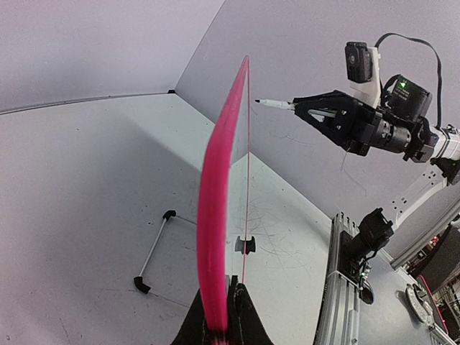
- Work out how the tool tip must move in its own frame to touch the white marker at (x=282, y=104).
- 7.3 centimeters right, then 3.2 centimeters up, then 24.2 centimeters forward
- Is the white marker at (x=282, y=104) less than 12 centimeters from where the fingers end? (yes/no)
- no
